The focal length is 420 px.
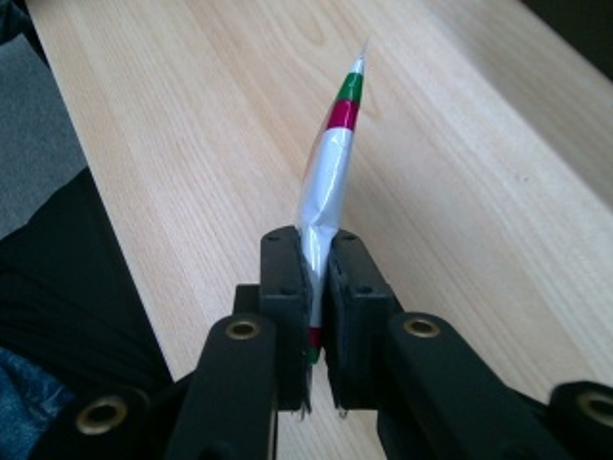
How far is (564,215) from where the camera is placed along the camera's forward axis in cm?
15.5

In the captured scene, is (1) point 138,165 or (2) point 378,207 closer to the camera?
(2) point 378,207

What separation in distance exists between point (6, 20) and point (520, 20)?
0.905 feet

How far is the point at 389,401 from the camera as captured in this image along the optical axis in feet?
0.234

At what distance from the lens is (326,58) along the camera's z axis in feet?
0.629

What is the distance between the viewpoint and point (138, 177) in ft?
0.619

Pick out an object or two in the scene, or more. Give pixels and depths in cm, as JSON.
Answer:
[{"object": "packet", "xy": [330, 161], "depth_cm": 9.9}]

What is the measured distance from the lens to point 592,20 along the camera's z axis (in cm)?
15.9

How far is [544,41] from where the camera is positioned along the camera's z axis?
0.579 feet

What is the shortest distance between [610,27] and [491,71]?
38 millimetres

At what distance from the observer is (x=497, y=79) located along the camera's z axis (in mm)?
175

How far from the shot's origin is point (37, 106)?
1.060 metres

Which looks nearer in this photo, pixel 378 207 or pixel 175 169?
pixel 378 207

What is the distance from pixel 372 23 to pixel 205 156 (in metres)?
0.097

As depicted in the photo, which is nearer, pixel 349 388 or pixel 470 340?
pixel 349 388

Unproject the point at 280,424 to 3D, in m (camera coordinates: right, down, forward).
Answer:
(-0.009, 0.069, 0.147)

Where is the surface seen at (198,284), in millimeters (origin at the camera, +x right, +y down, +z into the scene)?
(-45, 23, 169)

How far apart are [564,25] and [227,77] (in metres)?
0.142
